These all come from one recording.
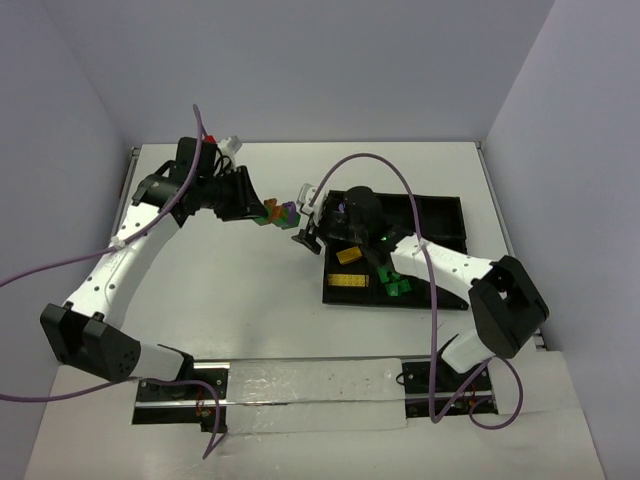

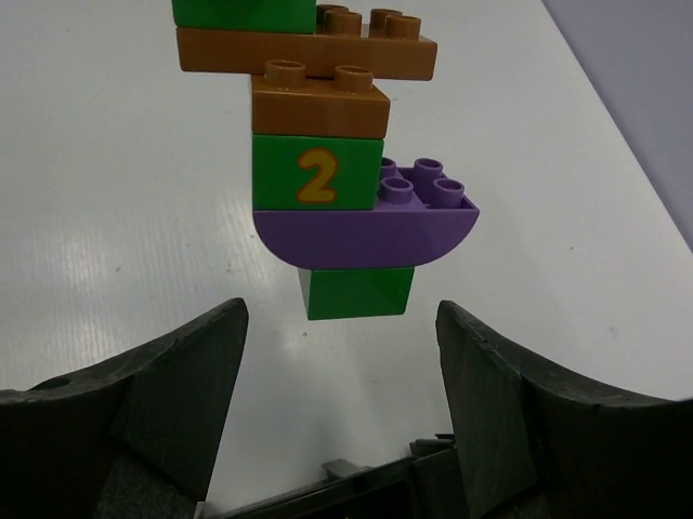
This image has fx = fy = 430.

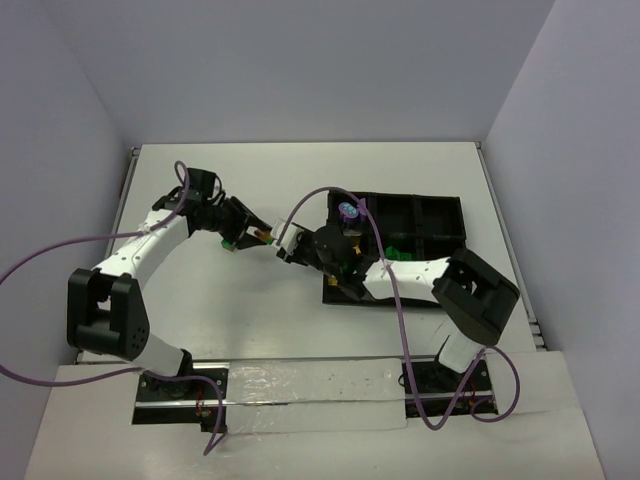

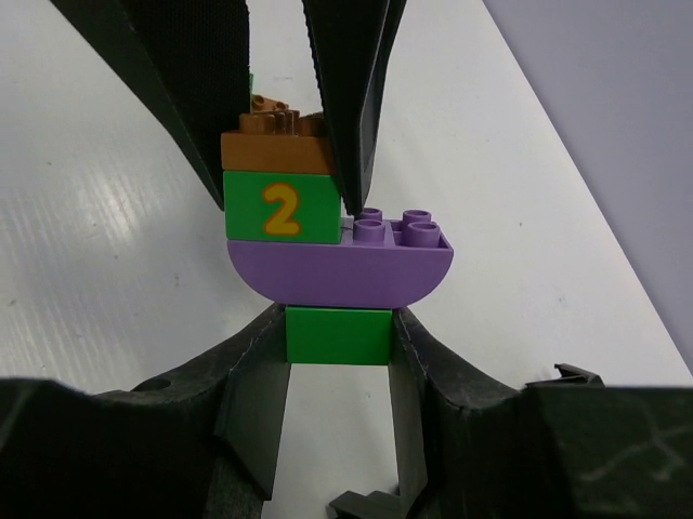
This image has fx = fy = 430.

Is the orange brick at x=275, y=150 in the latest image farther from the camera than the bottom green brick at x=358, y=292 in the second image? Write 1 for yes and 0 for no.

0

